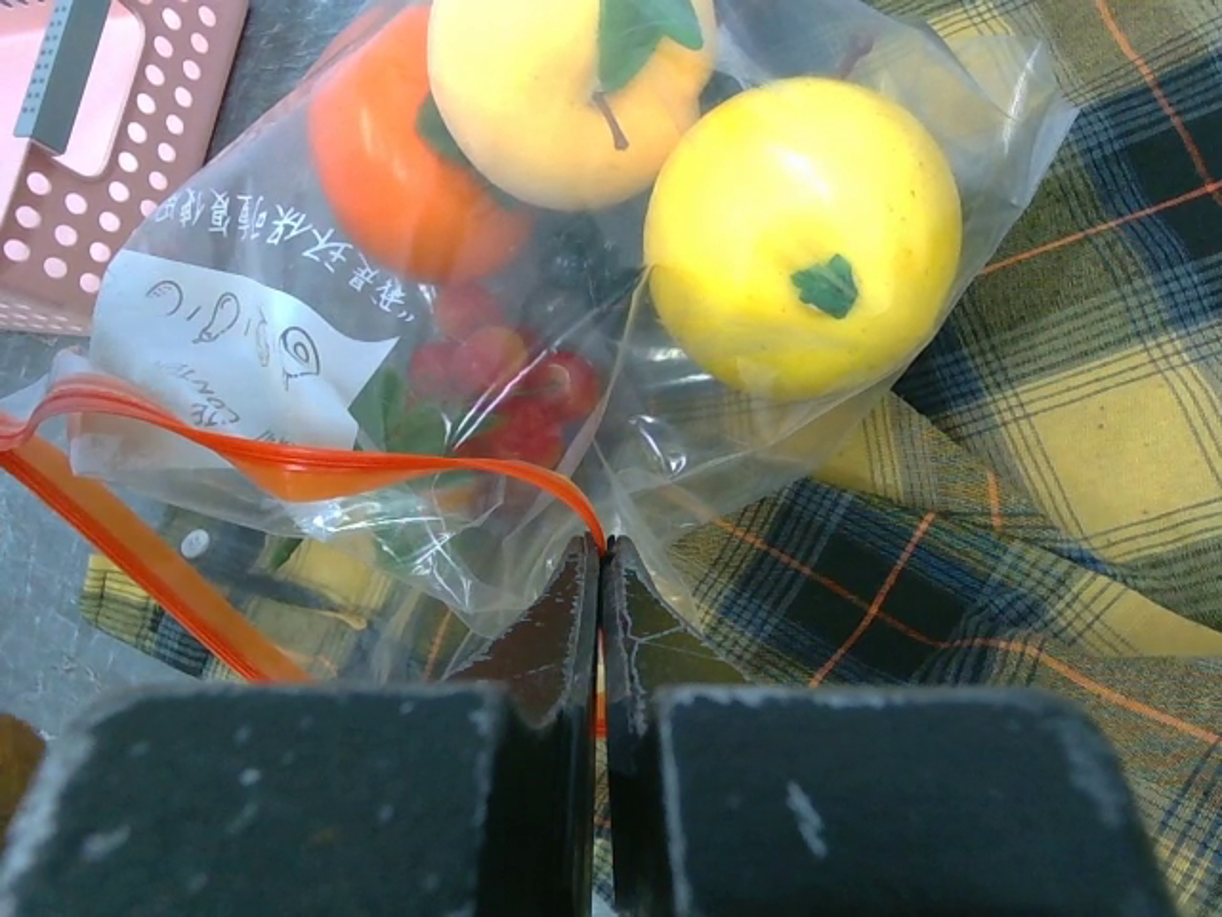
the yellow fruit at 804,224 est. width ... 70 millimeters.
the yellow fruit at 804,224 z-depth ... 159 millimeters.
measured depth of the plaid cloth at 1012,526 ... 200 millimeters.
